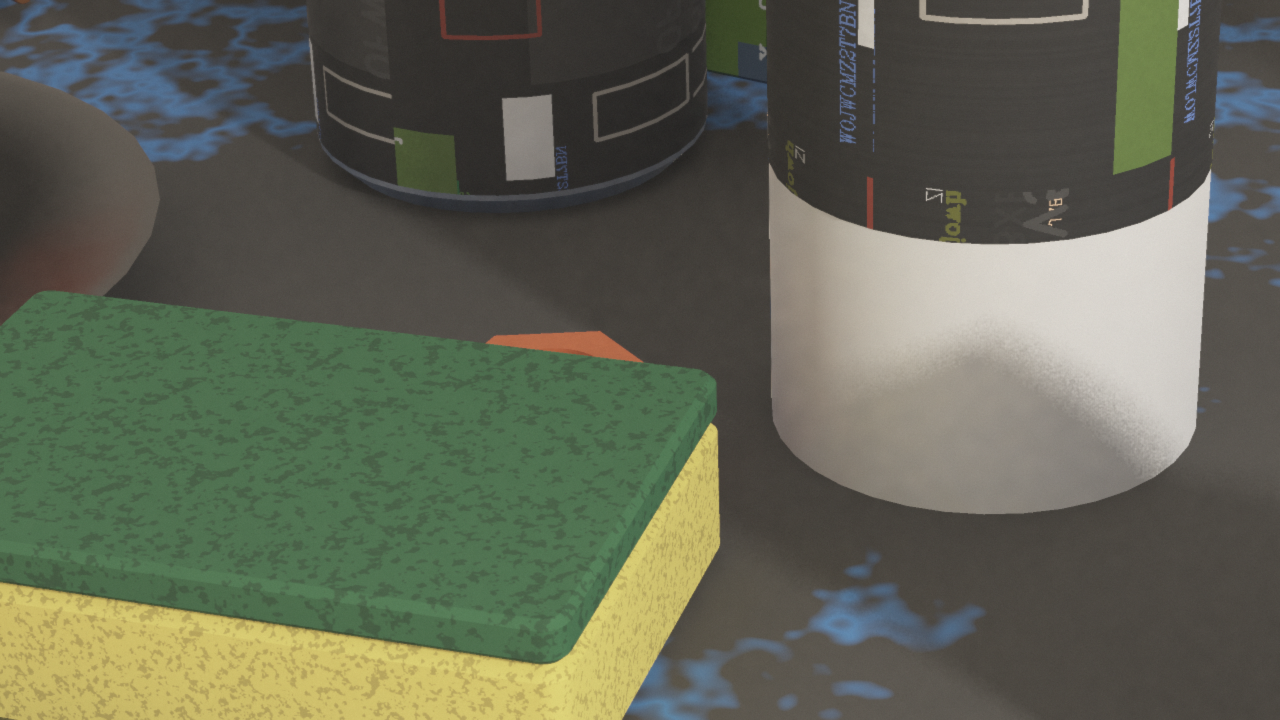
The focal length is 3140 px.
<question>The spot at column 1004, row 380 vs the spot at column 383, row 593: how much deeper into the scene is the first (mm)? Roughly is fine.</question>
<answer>Along the depth axis, the spot at column 1004, row 380 lies beyond the spot at column 383, row 593 by 55 mm.</answer>
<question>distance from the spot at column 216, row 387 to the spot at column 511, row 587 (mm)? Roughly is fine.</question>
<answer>The spot at column 216, row 387 and the spot at column 511, row 587 are 64 mm apart.</answer>
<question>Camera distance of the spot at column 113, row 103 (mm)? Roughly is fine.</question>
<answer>The spot at column 113, row 103 has a depth from the camera of 554 mm.</answer>
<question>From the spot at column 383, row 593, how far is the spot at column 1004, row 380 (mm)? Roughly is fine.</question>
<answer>The actual distance between the spot at column 383, row 593 and the spot at column 1004, row 380 is close to 97 mm.</answer>
